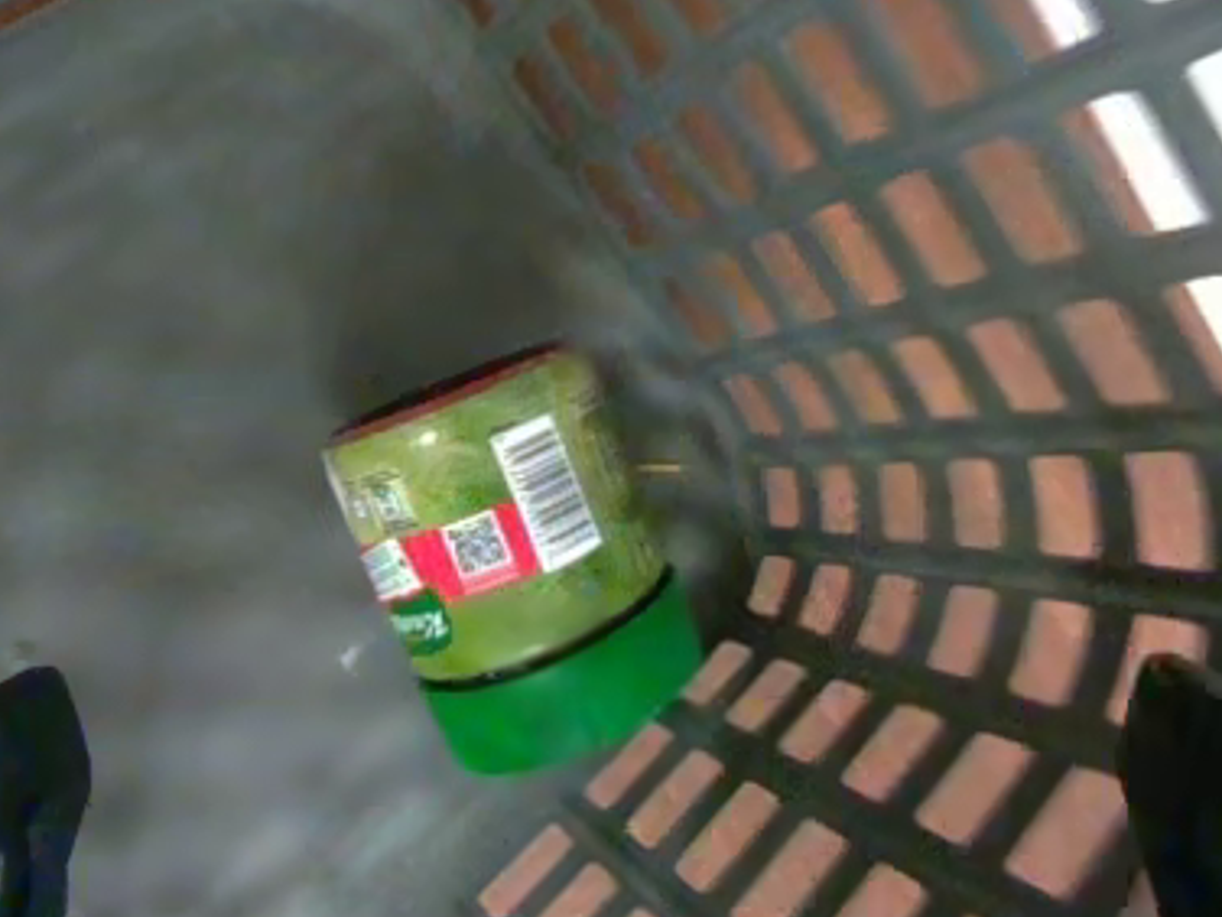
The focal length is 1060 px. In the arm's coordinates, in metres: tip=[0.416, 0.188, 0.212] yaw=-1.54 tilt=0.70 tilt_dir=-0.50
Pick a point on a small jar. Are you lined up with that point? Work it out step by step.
Small jar: pixel (495, 544)
Going straight down, the gripper lands at: (310, 571)
Gap right in the image ≈ 0.026 m
Gap up in the image ≈ 0.010 m
Image right, in the arm's axes = (cos(yaw), sin(yaw)) = (cos(-1.54), sin(-1.54)) = (0.031, -1.000)
Image up, in the arm's axes = (-sin(yaw), cos(yaw)) = (1.000, 0.031)
Move = gap right × image right + gap up × image up = 0.026 × (0.031, -1.000) + 0.010 × (1.000, 0.031) = (0.011, -0.026) m
Goal = tip + move = (0.416, 0.188) + (0.011, -0.026) = (0.427, 0.162) m
Distance to move = √(0.011² + (-0.026)²) = 0.028 m
Lined up (within 0.02 m)? 0.028 ≥ 0.02, so no
